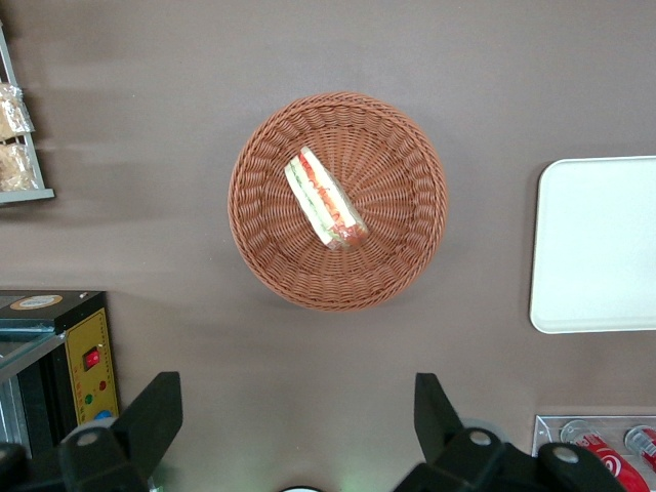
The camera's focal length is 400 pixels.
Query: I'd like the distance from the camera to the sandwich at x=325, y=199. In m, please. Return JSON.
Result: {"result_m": 0.484}
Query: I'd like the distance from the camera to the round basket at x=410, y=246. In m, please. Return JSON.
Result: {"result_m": 0.566}
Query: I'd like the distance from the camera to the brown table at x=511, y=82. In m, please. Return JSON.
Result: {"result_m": 0.546}
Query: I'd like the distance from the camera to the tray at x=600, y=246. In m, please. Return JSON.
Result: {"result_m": 0.593}
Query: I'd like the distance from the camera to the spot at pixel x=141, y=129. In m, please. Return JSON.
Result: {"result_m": 0.567}
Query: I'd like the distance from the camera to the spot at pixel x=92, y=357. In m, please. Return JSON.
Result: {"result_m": 0.578}
